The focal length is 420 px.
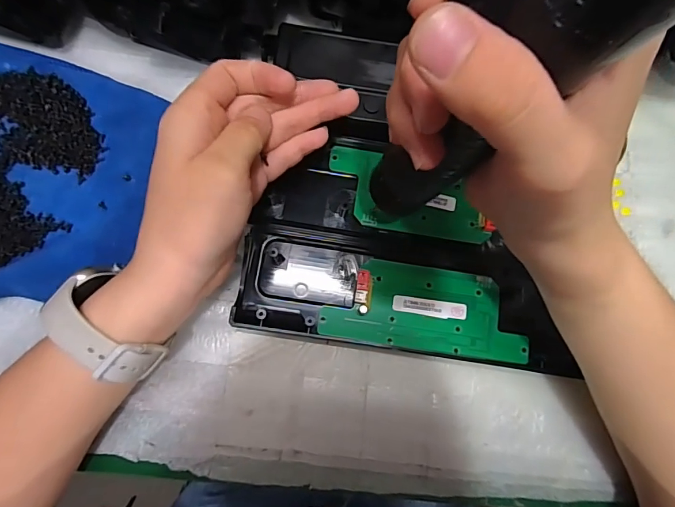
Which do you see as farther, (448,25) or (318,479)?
(318,479)

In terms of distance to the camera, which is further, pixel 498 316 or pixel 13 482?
pixel 498 316

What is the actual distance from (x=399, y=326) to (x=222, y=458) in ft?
0.462

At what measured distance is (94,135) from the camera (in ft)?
0.947

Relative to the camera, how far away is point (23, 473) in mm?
209

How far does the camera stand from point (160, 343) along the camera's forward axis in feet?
0.719

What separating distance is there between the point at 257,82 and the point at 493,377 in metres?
0.237

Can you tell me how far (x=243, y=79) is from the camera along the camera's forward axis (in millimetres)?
222

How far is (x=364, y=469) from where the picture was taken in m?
0.268

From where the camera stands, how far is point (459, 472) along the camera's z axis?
27.3 centimetres

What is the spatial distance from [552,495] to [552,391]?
0.218 ft

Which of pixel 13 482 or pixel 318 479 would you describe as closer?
pixel 13 482

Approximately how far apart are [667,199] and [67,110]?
43.4 cm

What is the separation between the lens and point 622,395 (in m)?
0.203

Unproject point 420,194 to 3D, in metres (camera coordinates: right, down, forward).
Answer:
(0.046, -0.032, 0.230)

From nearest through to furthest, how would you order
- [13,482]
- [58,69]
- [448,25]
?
[448,25] < [13,482] < [58,69]

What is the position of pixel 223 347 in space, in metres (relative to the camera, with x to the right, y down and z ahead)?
(-0.074, 0.061, 0.272)

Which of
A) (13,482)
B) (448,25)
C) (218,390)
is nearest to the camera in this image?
(448,25)

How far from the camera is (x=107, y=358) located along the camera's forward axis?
197mm

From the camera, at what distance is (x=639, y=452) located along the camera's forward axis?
217mm

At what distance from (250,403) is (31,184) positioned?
208mm

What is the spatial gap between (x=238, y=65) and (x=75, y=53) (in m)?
0.172

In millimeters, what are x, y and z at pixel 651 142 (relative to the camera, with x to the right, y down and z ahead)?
(241, -85, 322)
